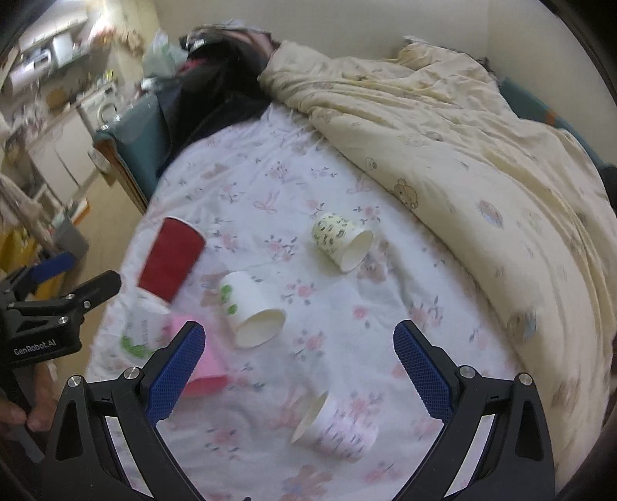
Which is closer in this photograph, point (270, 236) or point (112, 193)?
point (270, 236)

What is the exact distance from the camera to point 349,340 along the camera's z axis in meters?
0.29

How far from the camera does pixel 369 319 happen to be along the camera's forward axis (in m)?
0.30

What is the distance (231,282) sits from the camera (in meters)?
0.29

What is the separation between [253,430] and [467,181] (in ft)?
1.60

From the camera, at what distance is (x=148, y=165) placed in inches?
17.65

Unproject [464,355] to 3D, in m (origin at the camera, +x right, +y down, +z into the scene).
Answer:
(0.220, 0.132, 0.238)

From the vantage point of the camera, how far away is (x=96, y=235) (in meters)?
1.16

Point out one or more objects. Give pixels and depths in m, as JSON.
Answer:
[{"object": "cherry cup", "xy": [251, 308], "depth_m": 0.252}, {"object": "pink-patterned cup", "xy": [336, 428], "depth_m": 0.181}, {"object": "cream duvet", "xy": [463, 154], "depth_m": 0.368}]

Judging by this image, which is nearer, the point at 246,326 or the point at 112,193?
the point at 246,326

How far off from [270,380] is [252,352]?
0.04m

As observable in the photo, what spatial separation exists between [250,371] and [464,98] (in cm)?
108.1

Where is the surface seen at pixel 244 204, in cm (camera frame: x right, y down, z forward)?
(-10.1, -9.7, 43.0)

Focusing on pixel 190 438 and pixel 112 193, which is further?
pixel 112 193

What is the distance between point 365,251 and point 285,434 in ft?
0.91

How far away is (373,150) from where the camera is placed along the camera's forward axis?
15.97 inches

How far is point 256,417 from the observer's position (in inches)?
9.43

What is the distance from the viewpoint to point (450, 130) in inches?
17.63
